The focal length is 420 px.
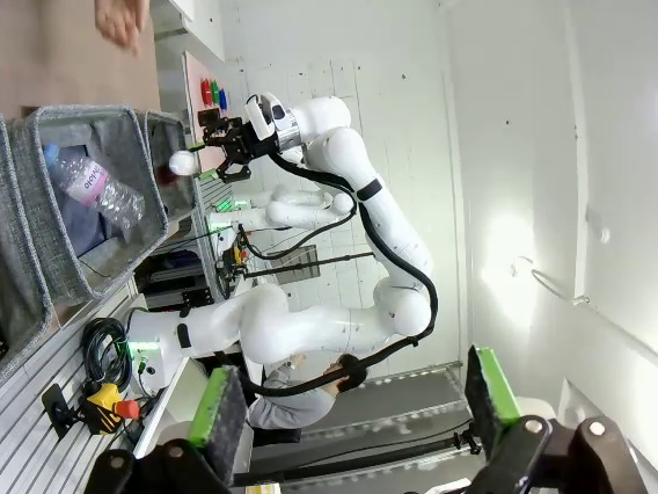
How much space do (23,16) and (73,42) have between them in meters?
0.155

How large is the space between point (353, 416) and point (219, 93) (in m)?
3.007

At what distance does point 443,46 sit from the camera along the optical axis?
3.217 m

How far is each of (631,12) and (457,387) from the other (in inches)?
141.13

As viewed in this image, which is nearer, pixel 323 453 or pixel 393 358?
pixel 323 453

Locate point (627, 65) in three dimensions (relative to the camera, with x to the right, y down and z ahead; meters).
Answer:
(1.297, -0.803, 1.374)

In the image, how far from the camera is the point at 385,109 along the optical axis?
3391 mm

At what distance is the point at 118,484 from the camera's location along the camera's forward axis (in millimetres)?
79

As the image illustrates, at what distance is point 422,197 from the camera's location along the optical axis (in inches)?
143.96

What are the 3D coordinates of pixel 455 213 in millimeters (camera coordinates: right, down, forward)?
(1161, -306, 3716)

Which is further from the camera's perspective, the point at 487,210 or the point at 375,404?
the point at 375,404

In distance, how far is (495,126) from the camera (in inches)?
107.75

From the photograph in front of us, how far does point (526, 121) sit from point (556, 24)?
0.685 m

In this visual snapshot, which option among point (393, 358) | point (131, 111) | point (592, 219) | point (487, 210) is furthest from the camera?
point (393, 358)

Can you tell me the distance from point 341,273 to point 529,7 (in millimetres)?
2712

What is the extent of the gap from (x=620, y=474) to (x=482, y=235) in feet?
11.494

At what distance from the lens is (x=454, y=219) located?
3737 millimetres

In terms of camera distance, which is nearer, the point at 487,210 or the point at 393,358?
the point at 487,210

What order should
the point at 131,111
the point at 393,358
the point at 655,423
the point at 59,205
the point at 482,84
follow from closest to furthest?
the point at 59,205, the point at 131,111, the point at 655,423, the point at 482,84, the point at 393,358

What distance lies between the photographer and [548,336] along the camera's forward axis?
8.132ft

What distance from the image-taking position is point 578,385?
213.6 cm

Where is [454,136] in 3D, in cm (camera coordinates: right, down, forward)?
(110.1, -97.7, 348.8)

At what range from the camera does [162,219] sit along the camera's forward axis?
0.650m
